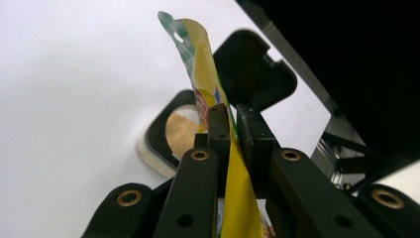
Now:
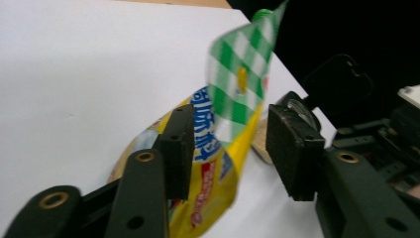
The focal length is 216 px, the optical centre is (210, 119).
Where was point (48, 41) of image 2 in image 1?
out of view
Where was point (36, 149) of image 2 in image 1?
out of view
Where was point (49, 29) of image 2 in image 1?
out of view
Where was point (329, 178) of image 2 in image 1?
on the gripper
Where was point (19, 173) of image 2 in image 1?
out of view
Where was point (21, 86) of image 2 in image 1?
out of view
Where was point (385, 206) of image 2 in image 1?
on the gripper
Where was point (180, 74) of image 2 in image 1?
[22, 87]
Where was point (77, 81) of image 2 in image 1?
out of view
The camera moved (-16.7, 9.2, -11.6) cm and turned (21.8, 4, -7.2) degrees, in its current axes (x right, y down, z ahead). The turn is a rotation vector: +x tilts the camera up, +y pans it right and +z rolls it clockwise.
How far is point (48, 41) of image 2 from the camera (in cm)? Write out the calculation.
Same point in image 1: out of view, so can't triangulate
Depth ≈ 23.4 cm
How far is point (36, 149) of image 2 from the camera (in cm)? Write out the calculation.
Same point in image 1: out of view, so can't triangulate
Depth ≈ 17.9 cm
